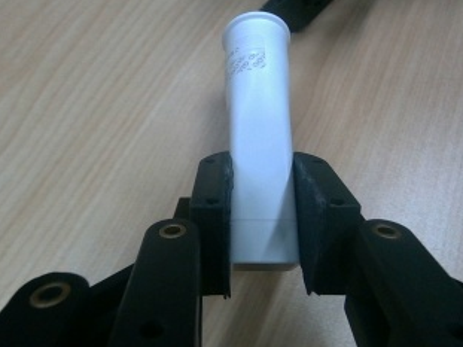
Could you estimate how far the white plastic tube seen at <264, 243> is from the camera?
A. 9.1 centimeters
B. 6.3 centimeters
A
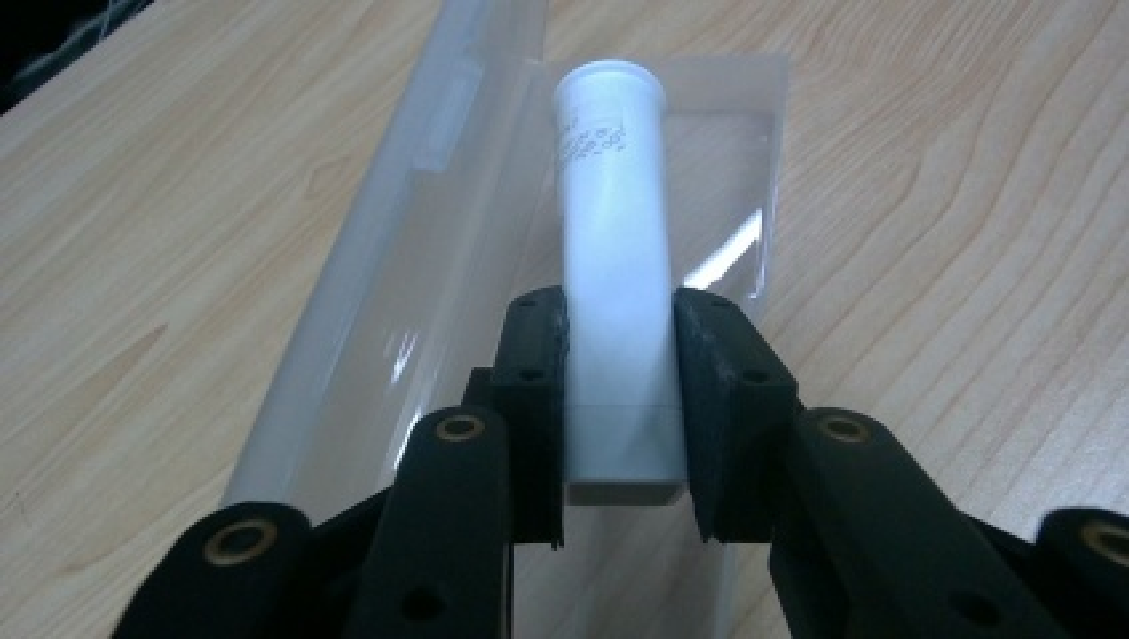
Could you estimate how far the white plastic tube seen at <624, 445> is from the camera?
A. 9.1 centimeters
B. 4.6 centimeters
A
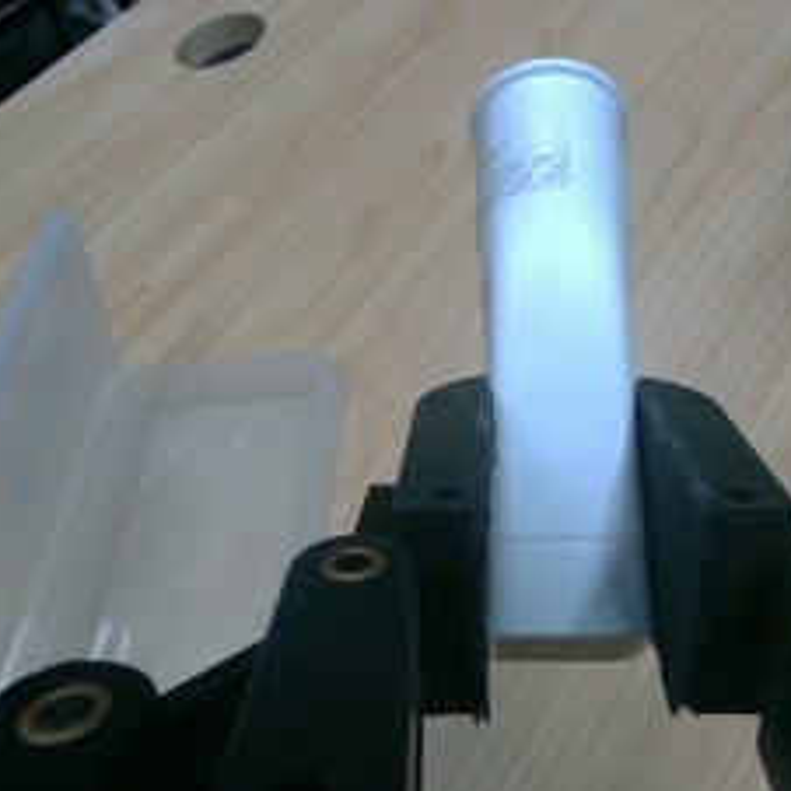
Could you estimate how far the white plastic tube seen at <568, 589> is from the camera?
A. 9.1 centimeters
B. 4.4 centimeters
A
